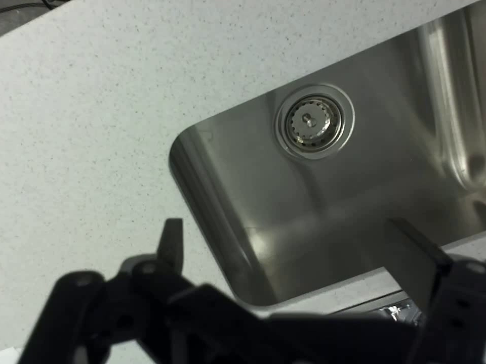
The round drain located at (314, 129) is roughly 11.4 cm across.
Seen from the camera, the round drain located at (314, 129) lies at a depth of 56.8 cm.
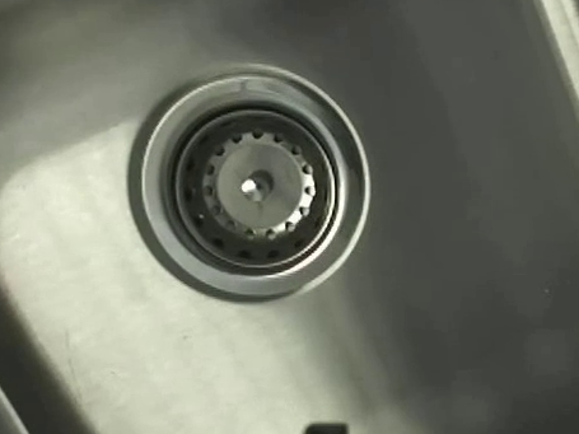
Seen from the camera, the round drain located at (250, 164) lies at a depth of 49.0 cm.
